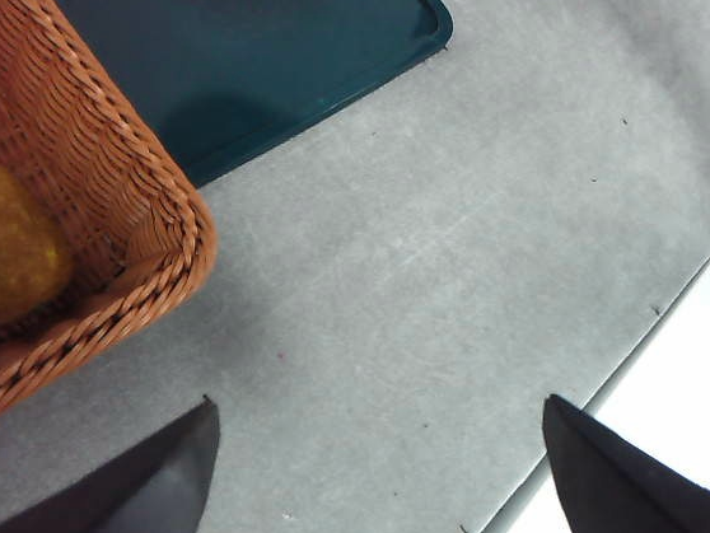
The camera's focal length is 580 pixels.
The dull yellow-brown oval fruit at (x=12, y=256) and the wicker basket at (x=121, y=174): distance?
roughly 6.0cm
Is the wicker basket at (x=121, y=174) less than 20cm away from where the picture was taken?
nope
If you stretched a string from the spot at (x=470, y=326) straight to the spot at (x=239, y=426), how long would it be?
roughly 15.2cm
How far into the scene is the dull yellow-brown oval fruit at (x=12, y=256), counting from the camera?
roughly 24.0cm
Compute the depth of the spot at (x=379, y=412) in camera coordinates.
roughly 32.4cm
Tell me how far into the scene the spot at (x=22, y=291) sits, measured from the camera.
roughly 24.2cm
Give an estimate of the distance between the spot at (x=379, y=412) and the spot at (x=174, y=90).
roughly 21.9cm
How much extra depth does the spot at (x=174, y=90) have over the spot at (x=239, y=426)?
roughly 4.5cm
